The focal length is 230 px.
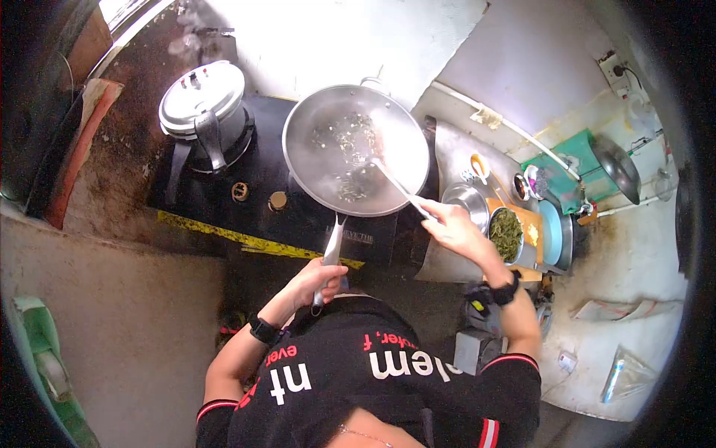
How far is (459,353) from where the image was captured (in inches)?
49.65

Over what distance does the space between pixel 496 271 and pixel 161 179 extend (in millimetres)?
800

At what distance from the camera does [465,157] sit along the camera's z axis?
67.6 cm

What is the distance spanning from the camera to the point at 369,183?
0.576 metres

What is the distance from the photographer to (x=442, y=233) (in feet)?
1.108

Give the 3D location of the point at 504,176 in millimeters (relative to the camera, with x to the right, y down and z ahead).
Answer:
(610, -172, 700)

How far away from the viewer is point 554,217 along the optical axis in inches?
32.16

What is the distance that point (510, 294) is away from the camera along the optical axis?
0.884 feet

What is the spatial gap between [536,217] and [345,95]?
85.2cm

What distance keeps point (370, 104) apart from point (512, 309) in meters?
0.575

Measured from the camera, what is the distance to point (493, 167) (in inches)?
27.69

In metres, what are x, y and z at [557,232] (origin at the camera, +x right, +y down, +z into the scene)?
(1.113, 0.052, 0.791)

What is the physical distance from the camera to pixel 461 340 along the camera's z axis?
1.275 m

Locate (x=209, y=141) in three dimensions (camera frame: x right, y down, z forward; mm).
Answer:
(-251, -152, 357)

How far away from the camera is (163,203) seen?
1.686 ft

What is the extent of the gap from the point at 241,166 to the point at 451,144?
0.660m
